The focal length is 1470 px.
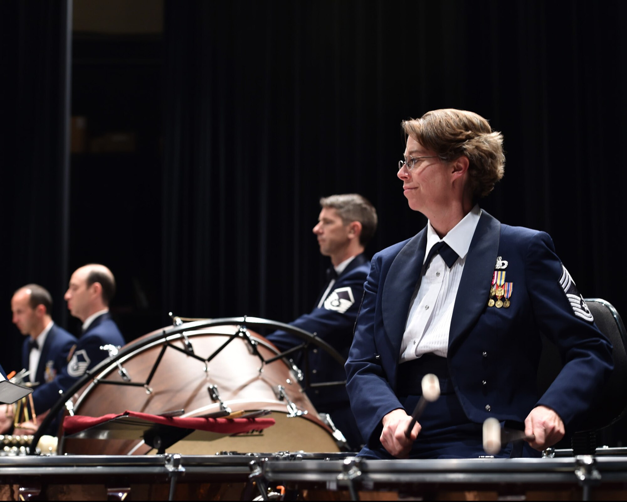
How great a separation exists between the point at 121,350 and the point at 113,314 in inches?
230

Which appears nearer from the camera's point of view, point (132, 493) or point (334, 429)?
point (132, 493)

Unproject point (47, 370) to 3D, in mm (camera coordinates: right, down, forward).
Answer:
(-1659, 747, 9164)

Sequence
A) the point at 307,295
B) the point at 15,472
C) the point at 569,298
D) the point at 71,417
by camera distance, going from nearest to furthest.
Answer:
the point at 15,472, the point at 569,298, the point at 71,417, the point at 307,295

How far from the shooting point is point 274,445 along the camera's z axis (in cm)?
473

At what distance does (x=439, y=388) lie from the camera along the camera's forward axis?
2.57 m

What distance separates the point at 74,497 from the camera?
260 centimetres

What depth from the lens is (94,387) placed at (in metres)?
4.76

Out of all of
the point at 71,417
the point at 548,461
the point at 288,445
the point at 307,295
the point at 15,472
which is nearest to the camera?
the point at 548,461

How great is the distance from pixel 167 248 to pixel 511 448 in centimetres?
692

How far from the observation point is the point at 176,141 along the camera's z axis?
9.62 m

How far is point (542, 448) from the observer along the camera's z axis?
267 cm

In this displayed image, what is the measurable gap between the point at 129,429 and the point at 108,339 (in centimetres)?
425

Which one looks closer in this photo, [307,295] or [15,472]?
[15,472]

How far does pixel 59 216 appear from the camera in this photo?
10094mm

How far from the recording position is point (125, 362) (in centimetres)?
482

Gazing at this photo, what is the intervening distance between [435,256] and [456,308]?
295 mm

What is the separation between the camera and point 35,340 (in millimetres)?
9492

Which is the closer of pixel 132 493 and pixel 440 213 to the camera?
pixel 132 493

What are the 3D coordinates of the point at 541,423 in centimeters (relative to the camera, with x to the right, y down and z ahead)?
(41, 31, 266)

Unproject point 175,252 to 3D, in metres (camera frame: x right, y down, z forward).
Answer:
(-0.90, 0.01, 9.55)

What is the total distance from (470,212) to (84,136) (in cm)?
801

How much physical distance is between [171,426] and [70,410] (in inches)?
39.2
